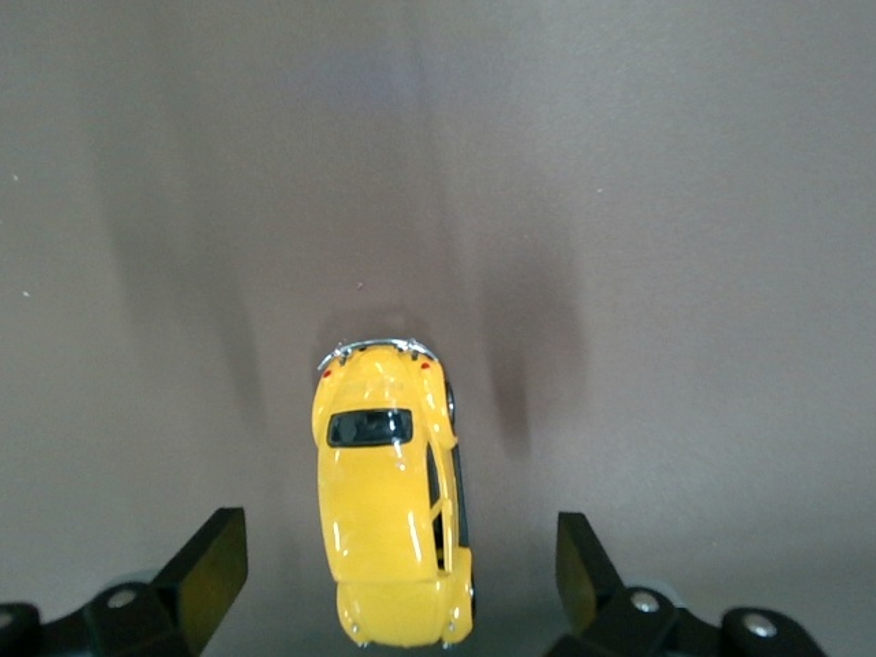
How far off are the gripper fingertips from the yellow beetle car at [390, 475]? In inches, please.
0.8 inches
